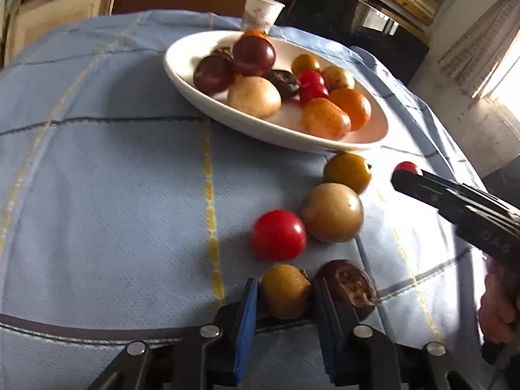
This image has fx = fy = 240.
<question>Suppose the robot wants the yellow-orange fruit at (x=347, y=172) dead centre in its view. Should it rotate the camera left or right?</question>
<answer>right</answer>
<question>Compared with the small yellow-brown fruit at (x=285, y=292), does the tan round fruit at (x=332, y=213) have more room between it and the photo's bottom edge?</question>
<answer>yes</answer>
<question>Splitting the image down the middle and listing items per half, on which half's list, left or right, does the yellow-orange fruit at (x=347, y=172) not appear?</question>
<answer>left</answer>
